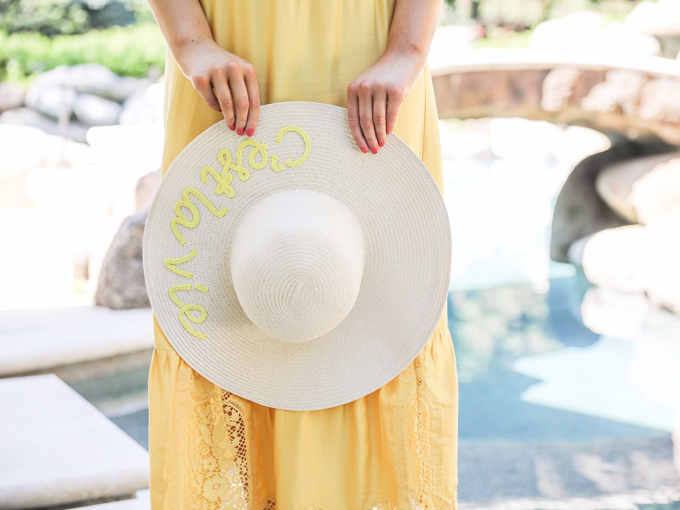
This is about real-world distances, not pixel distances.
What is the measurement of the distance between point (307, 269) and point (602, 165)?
15.6 feet

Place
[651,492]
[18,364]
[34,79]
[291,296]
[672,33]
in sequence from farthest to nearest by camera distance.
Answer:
[34,79] → [672,33] → [18,364] → [651,492] → [291,296]

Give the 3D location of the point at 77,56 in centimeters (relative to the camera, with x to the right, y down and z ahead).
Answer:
(-348, -264, 832)

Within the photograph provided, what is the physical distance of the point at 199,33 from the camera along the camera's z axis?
33.6 inches

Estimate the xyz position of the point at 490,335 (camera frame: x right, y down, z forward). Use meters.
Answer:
(0.90, 0.48, 3.73)

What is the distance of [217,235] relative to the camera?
885 millimetres

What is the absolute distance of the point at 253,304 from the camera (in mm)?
824

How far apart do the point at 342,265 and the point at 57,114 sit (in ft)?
27.3

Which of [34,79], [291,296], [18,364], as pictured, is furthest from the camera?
[34,79]

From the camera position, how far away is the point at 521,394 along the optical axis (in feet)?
9.57

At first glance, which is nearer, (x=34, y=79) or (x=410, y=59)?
(x=410, y=59)

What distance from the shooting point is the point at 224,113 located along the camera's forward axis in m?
0.82

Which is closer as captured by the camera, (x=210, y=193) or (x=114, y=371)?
(x=210, y=193)

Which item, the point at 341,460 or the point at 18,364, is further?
the point at 18,364

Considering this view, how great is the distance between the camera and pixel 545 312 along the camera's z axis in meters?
4.19

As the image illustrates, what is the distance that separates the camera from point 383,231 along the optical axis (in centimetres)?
90

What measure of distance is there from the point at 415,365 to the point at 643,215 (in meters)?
4.10

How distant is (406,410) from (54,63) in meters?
8.77

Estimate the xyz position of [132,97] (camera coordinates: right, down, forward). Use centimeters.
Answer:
(-271, -207, 822)

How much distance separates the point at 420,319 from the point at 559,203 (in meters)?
4.50

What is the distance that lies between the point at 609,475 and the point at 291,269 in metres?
1.64

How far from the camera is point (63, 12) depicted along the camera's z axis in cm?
842

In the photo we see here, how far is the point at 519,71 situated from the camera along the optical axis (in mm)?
3689
